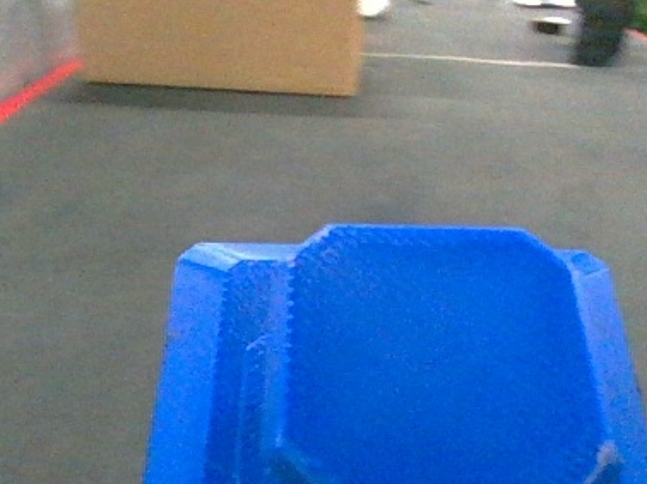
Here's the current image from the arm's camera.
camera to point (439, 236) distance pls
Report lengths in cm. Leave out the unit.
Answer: 7.4
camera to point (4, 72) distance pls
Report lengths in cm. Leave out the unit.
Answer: 110.0
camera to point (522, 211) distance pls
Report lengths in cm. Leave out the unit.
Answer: 77.8
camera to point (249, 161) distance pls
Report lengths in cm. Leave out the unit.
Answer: 87.9
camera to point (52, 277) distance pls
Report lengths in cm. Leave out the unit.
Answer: 59.9
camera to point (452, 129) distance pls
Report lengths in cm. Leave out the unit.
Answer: 104.3
